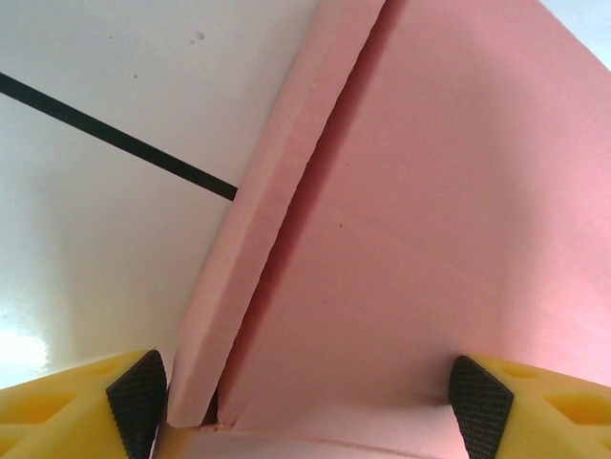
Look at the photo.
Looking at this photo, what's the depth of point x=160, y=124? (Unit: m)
That's 0.093 m.

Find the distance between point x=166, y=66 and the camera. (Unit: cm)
Looks like 9.1 cm.

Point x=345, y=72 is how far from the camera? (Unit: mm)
Roughly 72 mm from the viewpoint.

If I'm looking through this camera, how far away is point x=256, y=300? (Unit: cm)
I'd estimate 7.4 cm.

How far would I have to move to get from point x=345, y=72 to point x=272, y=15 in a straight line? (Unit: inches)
1.5 in

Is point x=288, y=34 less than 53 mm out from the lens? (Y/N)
N

